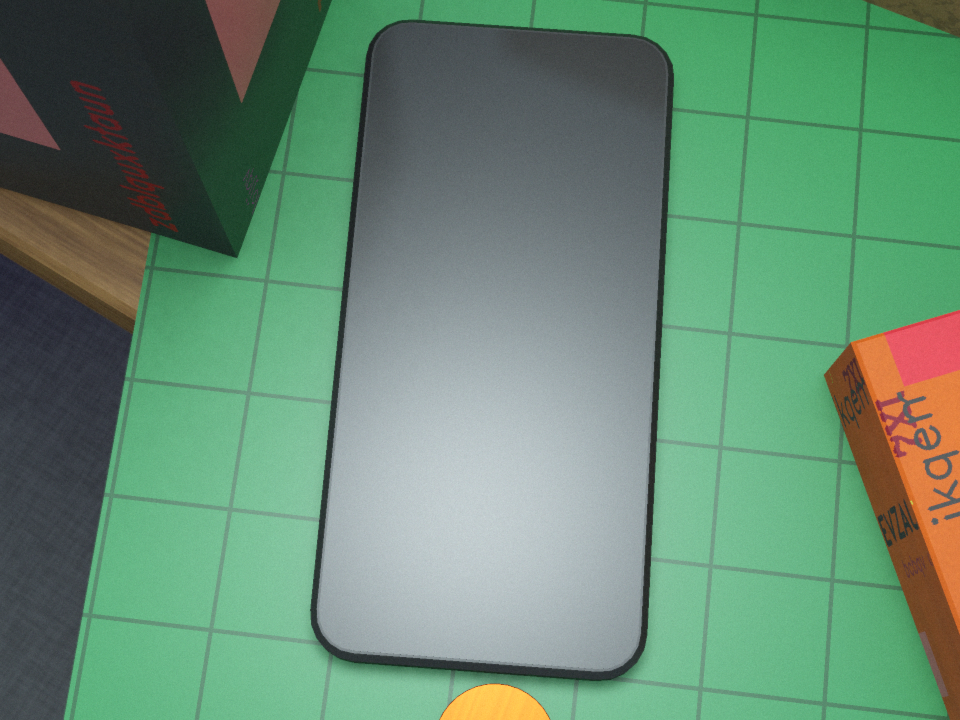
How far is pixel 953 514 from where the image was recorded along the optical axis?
319mm

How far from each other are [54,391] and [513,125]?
782mm

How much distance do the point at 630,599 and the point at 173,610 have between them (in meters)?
0.096

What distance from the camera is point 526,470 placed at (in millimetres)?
342

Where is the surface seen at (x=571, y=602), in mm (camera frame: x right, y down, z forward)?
(19, 50, 335)

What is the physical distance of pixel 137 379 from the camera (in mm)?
356

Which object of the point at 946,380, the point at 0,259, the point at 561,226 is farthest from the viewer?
the point at 0,259

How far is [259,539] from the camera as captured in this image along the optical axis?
347 mm

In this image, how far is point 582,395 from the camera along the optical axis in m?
0.347

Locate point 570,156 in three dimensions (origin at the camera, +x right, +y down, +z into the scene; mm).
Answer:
(20, -45, 360)

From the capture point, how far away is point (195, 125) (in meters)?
0.301

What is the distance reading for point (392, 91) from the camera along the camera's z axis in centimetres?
36.4

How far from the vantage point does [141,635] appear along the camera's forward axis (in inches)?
13.46

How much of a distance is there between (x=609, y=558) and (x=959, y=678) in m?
0.073

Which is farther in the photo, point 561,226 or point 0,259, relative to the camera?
point 0,259

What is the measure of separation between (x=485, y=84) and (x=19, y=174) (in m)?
0.104

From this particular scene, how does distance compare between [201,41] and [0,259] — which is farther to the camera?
[0,259]
